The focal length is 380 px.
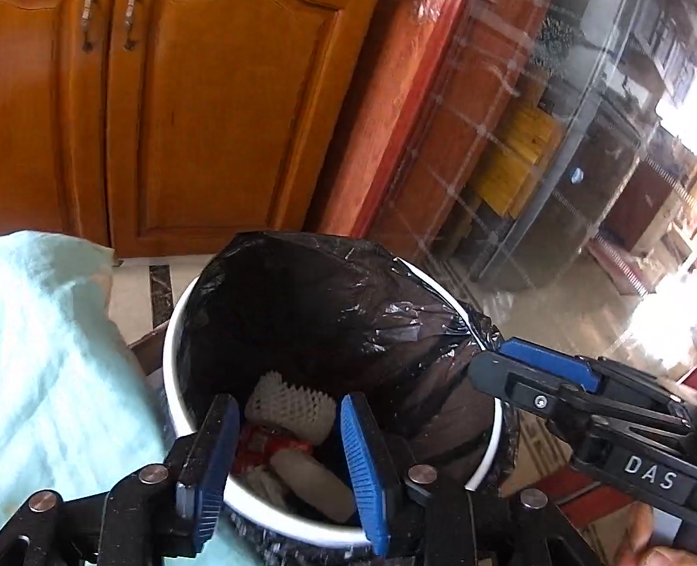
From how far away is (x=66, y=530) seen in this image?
5.0 centimetres

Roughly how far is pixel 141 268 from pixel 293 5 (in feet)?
2.204

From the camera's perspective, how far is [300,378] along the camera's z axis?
0.347 metres

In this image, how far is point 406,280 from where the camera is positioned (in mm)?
280

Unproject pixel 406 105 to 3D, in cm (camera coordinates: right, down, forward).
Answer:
(11.1, -30.8, 61.2)

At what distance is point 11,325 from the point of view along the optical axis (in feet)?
0.525

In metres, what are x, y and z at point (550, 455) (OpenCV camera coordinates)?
(0.563, 0.442, 0.844)

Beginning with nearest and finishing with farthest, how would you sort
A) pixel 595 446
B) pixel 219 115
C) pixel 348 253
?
pixel 595 446, pixel 348 253, pixel 219 115

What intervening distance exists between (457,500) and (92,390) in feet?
0.590

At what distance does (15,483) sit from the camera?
108 millimetres

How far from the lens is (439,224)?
0.597 metres

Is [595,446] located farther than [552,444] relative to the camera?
No

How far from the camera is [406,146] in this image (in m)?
0.644

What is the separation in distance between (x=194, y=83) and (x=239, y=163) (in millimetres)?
199

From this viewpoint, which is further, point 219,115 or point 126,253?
point 126,253

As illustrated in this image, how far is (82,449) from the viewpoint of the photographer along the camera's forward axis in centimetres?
13.6

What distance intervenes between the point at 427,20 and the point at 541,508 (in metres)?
0.716

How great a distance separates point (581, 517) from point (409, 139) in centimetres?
63.2

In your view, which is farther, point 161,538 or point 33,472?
point 33,472

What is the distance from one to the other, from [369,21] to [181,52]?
340 millimetres

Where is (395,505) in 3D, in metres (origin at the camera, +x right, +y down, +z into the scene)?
(0.012, 0.047, 0.072)

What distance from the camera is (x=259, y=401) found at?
1.063 ft

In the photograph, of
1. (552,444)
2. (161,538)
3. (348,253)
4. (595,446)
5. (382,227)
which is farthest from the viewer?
(552,444)
